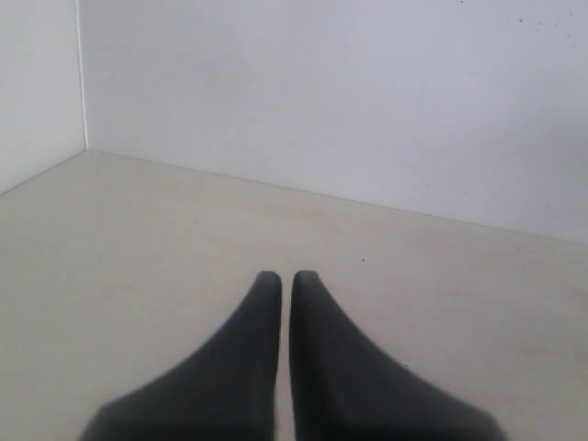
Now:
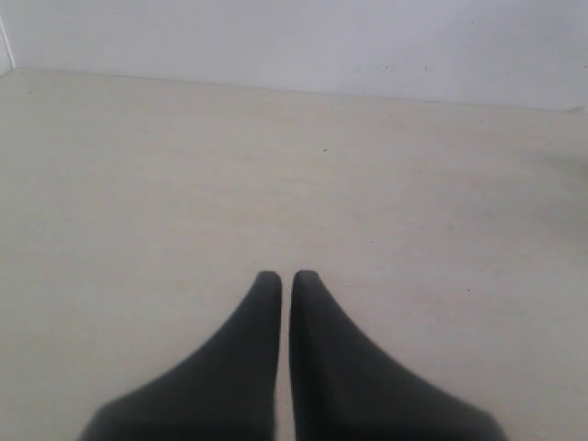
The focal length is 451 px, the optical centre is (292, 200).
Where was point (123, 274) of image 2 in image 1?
[160, 367]
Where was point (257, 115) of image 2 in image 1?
[300, 218]
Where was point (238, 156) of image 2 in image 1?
[279, 257]
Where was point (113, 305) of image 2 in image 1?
hidden
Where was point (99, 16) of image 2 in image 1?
[171, 117]
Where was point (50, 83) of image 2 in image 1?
[117, 168]
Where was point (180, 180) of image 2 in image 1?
[223, 275]
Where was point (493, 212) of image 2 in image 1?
[531, 349]
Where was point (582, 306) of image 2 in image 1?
out of view
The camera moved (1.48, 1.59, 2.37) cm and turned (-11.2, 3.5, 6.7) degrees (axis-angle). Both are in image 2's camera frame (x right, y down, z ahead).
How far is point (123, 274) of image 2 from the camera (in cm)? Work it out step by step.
Same point in image 1: (160, 367)
Lens distortion: small
Corrected for the turn = (160, 367) rotated by (11.2, -3.5, -6.7) degrees = (152, 290)
Parallax in x = 152 − 123 = 29 px
Pixels from centre = 152 − 292 = -140 px
Depth = (focal length × move right − pixels from centre × move ahead) / parallax = (451 × 1.48 − (-140) × 2.37) / 29 = (667.48 − (-331.8)) / 29 = 999.28 / 29 = 34.5 cm
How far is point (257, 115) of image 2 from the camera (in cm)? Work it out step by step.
Same point in image 1: (300, 218)
Lens distortion: small
Corrected for the turn = (300, 218) rotated by (11.2, -3.5, -6.7) degrees = (269, 130)
Parallax in y = 130 − 115 = 15 px
Pixels from centre = 130 − 200 = -70 px
Depth = (focal length × move down − pixels from centre × move ahead) / parallax = (451 × 1.59 − (-70) × 2.37) / 15 = (717.09 − (-165.9)) / 15 = 882.99 / 15 = 58.9 cm
